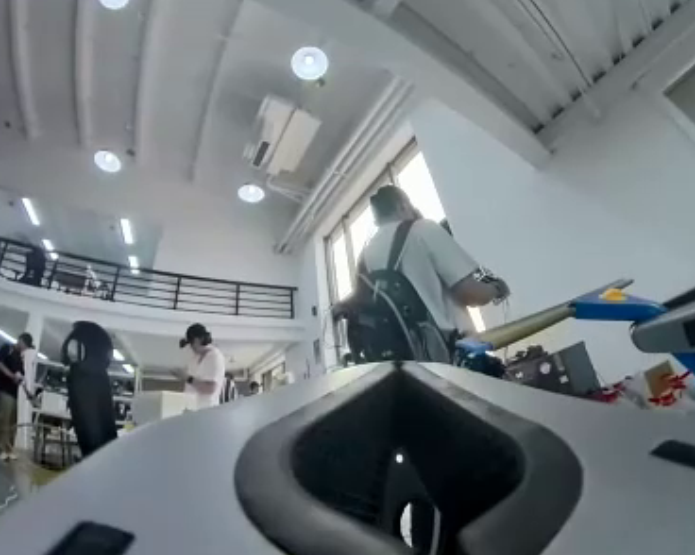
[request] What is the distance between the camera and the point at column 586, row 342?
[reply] 1.90 m
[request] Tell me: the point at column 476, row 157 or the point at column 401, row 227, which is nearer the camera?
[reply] the point at column 401, row 227
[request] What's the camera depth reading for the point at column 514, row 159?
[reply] 2.48 m
